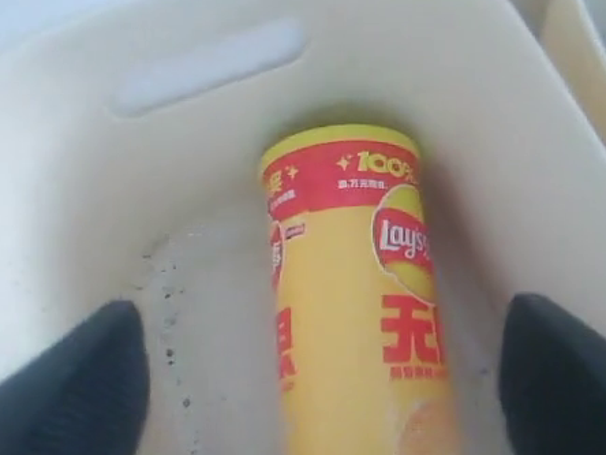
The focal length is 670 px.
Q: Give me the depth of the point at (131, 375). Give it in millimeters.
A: Maybe 96 mm.
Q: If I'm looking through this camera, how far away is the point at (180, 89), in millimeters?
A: It's 246 mm away.
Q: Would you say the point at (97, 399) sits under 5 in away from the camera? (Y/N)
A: Y.
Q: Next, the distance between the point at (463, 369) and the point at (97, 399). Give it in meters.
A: 0.055 m or so.
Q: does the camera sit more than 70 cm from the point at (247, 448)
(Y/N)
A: N.
